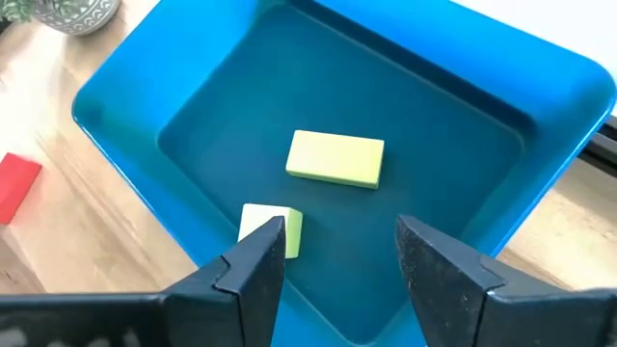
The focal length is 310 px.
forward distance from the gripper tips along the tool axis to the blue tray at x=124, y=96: 5.4 inches
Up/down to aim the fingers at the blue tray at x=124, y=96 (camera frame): up
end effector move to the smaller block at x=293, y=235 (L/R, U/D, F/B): left: 0.9 inches, down: 2.0 inches, forward: 3.1 inches
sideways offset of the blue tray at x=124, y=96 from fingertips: left: 5.9 inches
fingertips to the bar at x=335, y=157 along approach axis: 3.9 inches
